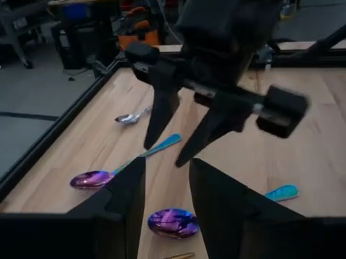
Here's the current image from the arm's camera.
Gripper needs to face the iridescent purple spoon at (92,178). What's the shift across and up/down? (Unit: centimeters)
Left: 9.7cm / down: 13.3cm.
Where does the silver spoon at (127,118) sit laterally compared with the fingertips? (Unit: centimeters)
Left: 5.7cm.
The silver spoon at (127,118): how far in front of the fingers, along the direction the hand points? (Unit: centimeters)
~36.8cm.
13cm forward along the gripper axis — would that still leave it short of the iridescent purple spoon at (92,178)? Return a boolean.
True
